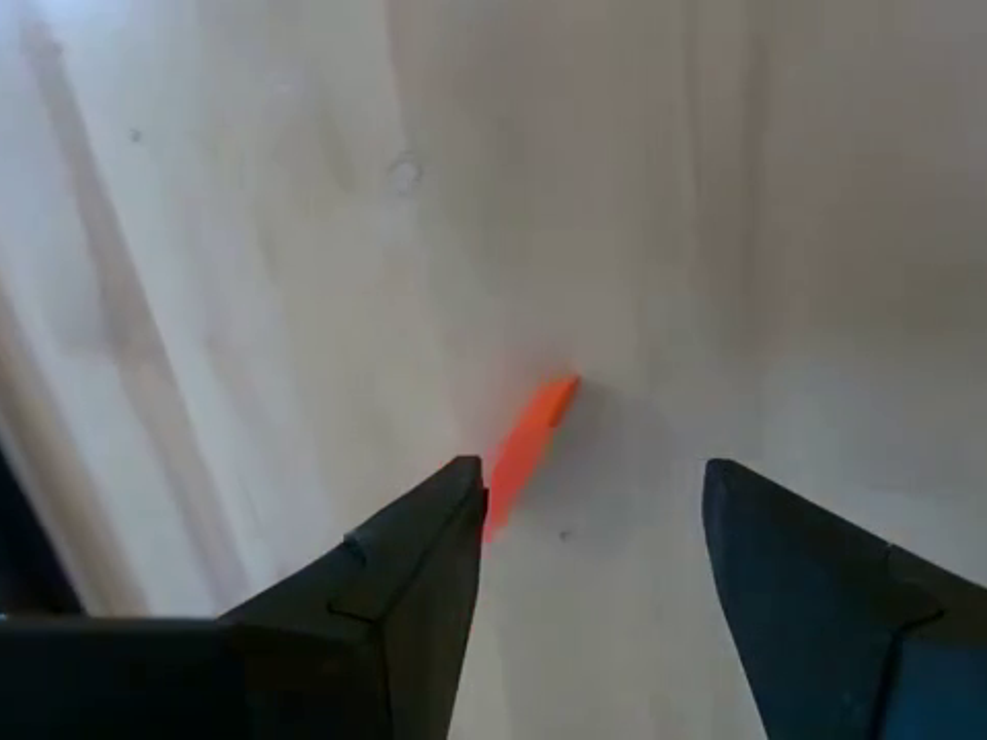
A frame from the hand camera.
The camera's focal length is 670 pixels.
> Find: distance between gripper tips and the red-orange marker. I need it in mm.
about 46 mm
